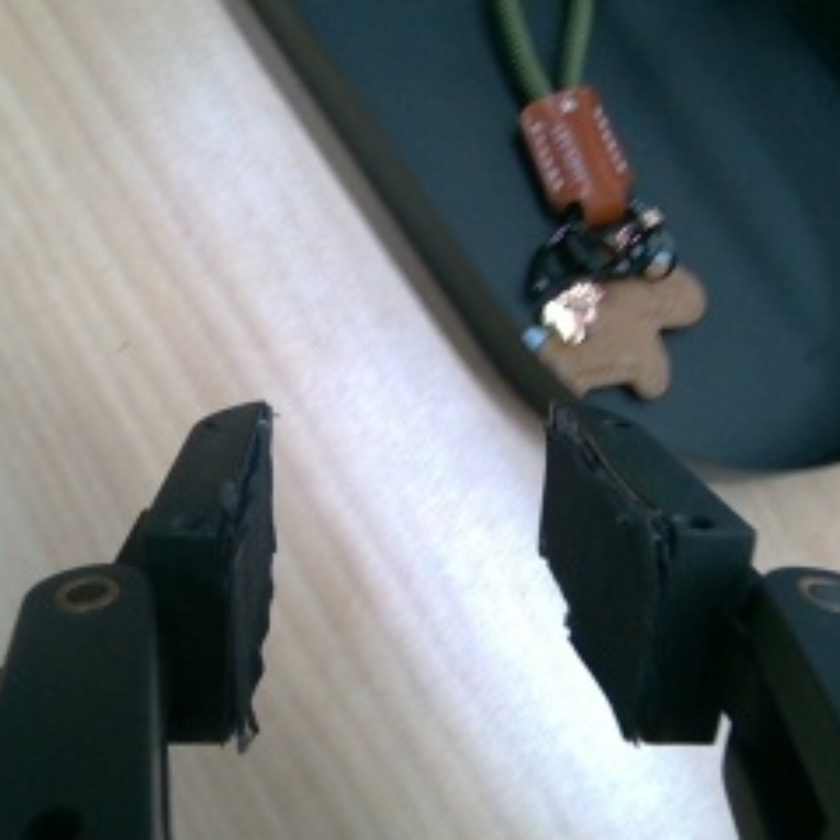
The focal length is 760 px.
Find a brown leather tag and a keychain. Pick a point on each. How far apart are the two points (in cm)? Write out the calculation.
Brown leather tag: pixel (586, 173), depth ~ 21.8 cm
Keychain: pixel (610, 292), depth ~ 22.0 cm
Difference in the image plane ~ 3.5 cm
Depth difference = 22.0 - 21.8 = 0.2 cm
Straight-line distance = sqrt(difference in the image plane**2 + depth difference**2) = sqrt(3.5**2 + 0.2**2) = 3.5 cm
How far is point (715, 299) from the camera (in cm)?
22.4
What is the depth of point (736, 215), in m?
0.23
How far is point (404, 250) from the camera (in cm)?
22.3
